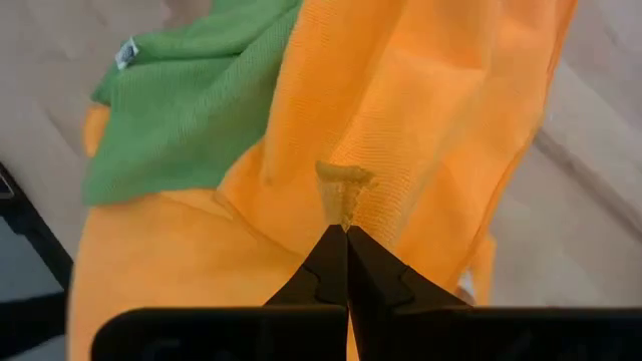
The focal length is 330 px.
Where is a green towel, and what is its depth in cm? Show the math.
Position in the image: (188, 96)
Endpoints: (192, 24), (192, 187)
Span in pixels = 187 - 24 = 163 px
Real span ≈ 12.4 cm
Distance = focal length · real span / span in pixels = 330 · 12.4 / 163 = 25.1 cm
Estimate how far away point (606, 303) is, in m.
0.216
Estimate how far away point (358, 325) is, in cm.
8.6
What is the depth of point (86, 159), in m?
0.266
